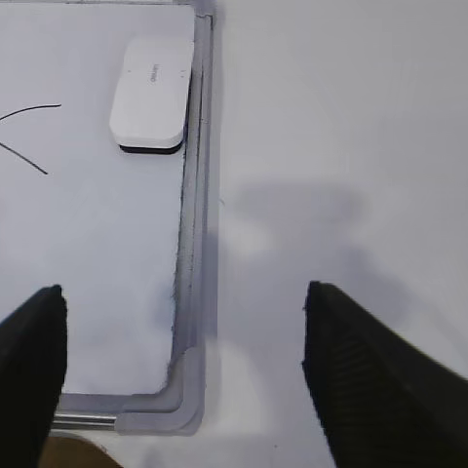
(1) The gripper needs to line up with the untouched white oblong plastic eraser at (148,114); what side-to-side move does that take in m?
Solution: 0.024 left
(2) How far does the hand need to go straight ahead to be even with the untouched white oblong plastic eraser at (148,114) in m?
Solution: 0.297
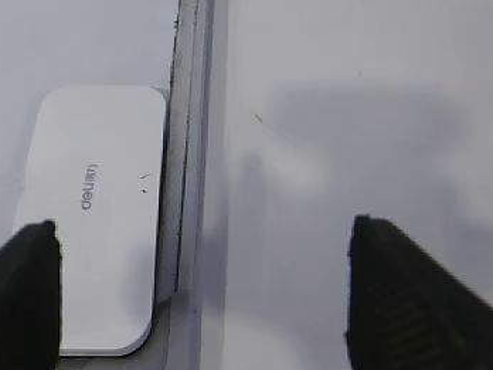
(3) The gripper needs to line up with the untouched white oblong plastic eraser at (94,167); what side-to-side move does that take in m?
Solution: 0.046 left
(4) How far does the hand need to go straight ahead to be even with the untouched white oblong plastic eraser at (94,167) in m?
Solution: 0.180
